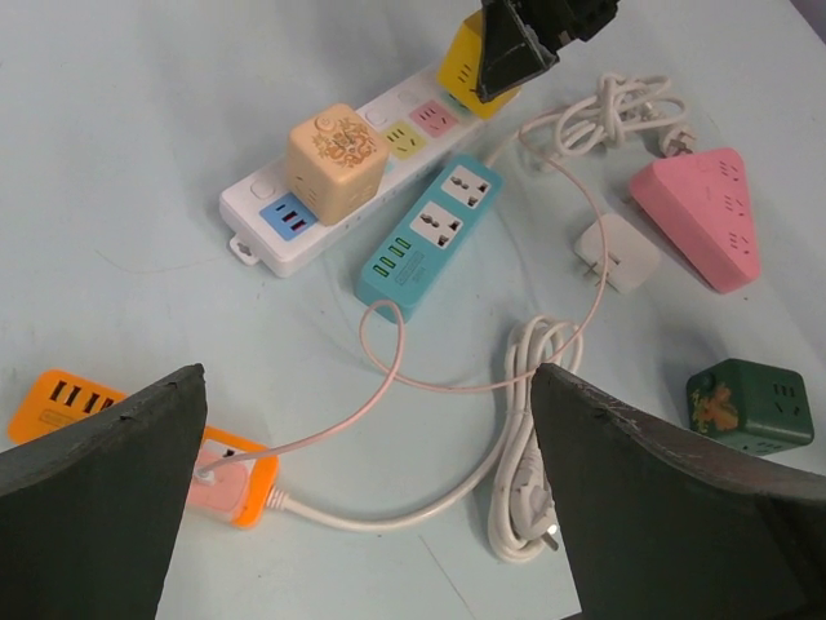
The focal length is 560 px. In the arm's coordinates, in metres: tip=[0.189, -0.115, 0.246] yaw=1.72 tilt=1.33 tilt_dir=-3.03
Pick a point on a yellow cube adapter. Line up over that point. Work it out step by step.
Yellow cube adapter: at (458, 71)
Spot straight below the gripper: (313, 502)
Offset right in the picture: about 0.100 m
Offset up in the picture: about 0.329 m
Picture right, in the arm's axes = (cos(yaw), sin(yaw)) = (cos(1.72), sin(1.72)) = (-0.149, 0.989)
Picture up, in the arm's axes = (-sin(yaw), cos(yaw)) = (-0.989, -0.149)
Move = offset right * picture right + offset up * picture up = 0.100 * (-0.149, 0.989) + 0.329 * (-0.989, -0.149) = (-0.340, 0.050) m
Goal = tip + move = (0.189, -0.115) + (-0.340, 0.050) = (-0.151, -0.065) m
Length of the move = sqrt((-0.340)^2 + 0.050^2) = 0.344 m
Lined up before moving (within 0.02 m)? 0.344 >= 0.02, so no
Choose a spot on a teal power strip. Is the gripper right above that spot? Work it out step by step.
Teal power strip: at (416, 251)
Spot straight below the gripper: (313, 502)
Offset right in the picture: about 0.069 m
Offset up in the picture: about 0.181 m
Picture right, in the arm's axes = (cos(yaw), sin(yaw)) = (cos(1.72), sin(1.72)) = (-0.149, 0.989)
Picture up, in the arm's axes = (-sin(yaw), cos(yaw)) = (-0.989, -0.149)
Move = offset right * picture right + offset up * picture up = 0.069 * (-0.149, 0.989) + 0.181 * (-0.989, -0.149) = (-0.189, 0.041) m
Goal = tip + move = (0.189, -0.115) + (-0.189, 0.041) = (0.000, -0.074) m
Length of the move = sqrt((-0.189)^2 + 0.041^2) = 0.193 m
Lined up (within 0.02 m)? 0.193 >= 0.02, so no
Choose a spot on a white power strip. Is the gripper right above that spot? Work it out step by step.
White power strip: at (427, 125)
Spot straight below the gripper: (313, 502)
Offset right in the picture: about 0.084 m
Offset up in the picture: about 0.311 m
Picture right, in the arm's axes = (cos(yaw), sin(yaw)) = (cos(1.72), sin(1.72)) = (-0.149, 0.989)
Picture up, in the arm's axes = (-sin(yaw), cos(yaw)) = (-0.989, -0.149)
Move = offset right * picture right + offset up * picture up = 0.084 * (-0.149, 0.989) + 0.311 * (-0.989, -0.149) = (-0.320, 0.037) m
Goal = tip + move = (0.189, -0.115) + (-0.320, 0.037) = (-0.131, -0.078) m
Length of the move = sqrt((-0.320)^2 + 0.037^2) = 0.322 m
Lined up (within 0.02 m)? 0.322 >= 0.02, so no
